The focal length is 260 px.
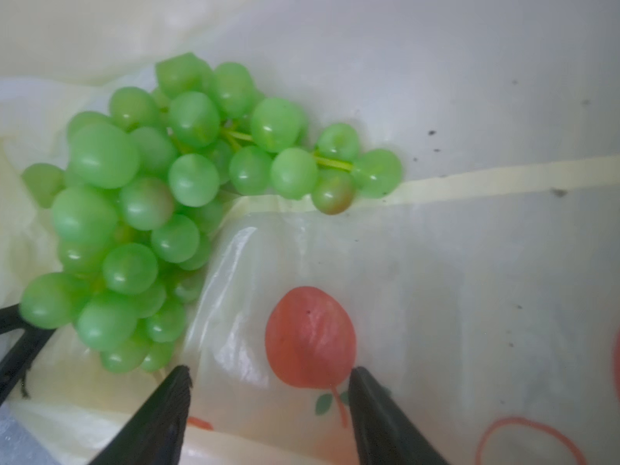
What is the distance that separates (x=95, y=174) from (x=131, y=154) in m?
0.013

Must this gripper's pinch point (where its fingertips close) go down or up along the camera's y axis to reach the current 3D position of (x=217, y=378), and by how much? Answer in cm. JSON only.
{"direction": "down", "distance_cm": 1.9}

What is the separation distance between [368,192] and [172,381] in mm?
98

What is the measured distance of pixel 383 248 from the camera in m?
0.122

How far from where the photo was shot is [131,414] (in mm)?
113

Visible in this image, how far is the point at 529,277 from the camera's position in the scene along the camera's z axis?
11.3 centimetres

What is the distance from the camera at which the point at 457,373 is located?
4.54 inches

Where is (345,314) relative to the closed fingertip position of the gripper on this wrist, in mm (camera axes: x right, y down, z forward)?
(28, -15, 29)

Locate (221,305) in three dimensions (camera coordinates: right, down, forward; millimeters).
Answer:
(-47, 36, 132)

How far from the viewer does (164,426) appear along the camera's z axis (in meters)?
0.073

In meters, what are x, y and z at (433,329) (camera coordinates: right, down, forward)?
(0.051, 0.038, 0.118)

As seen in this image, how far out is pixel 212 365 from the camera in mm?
130

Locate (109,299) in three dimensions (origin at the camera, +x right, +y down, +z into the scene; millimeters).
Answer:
(-74, 23, 87)

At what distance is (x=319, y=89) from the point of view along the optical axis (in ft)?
0.418

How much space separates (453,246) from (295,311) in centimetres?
7.4

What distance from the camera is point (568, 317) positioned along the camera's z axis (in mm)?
111

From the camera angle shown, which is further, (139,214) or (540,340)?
(540,340)

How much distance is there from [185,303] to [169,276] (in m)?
0.022

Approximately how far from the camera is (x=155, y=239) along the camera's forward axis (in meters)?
0.096

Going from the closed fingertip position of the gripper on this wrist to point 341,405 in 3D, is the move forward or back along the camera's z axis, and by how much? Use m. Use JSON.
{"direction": "forward", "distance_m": 0.026}

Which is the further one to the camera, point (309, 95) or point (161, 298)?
point (309, 95)

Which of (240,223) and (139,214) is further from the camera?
(240,223)

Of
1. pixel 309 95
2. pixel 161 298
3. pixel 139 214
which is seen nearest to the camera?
pixel 139 214

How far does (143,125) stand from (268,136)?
0.049 meters

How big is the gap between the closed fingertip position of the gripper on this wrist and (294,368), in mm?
33

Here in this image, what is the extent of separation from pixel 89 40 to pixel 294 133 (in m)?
0.171

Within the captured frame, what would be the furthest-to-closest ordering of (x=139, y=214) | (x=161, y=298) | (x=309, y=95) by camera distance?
1. (x=309, y=95)
2. (x=161, y=298)
3. (x=139, y=214)
